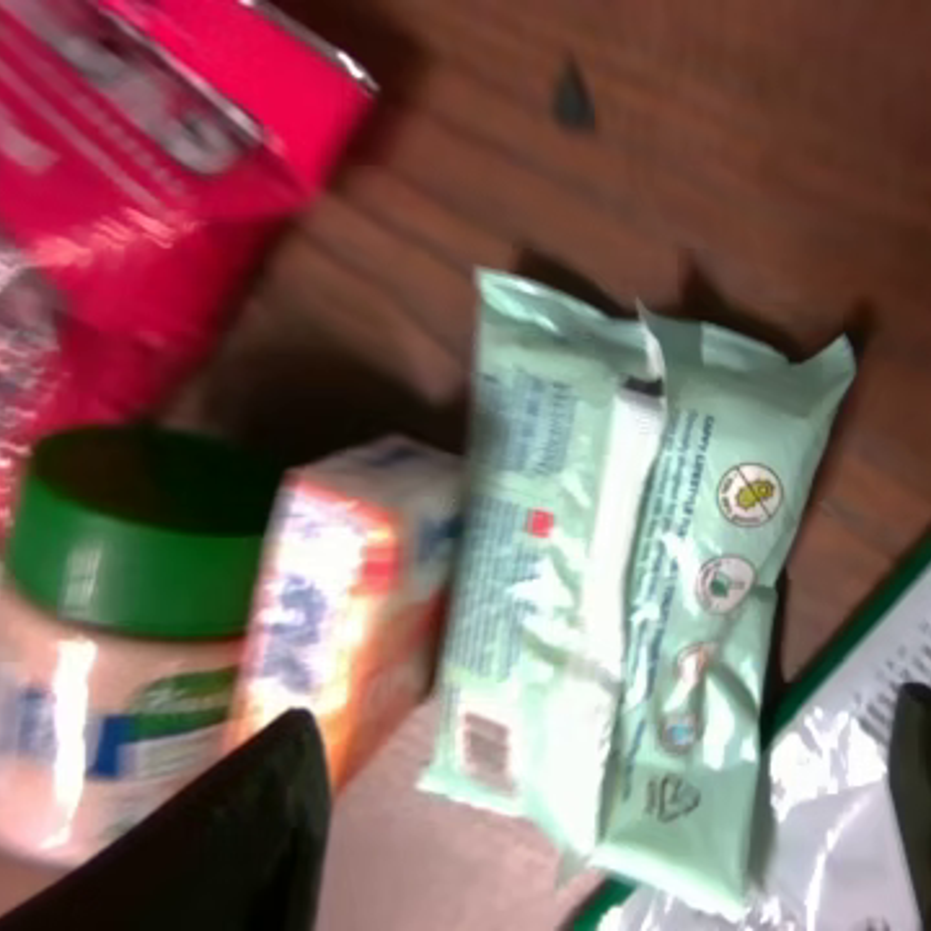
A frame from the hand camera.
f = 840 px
The side offset from the fingertips to the light green pack at x=634, y=609 works out to 1.0cm to the right.
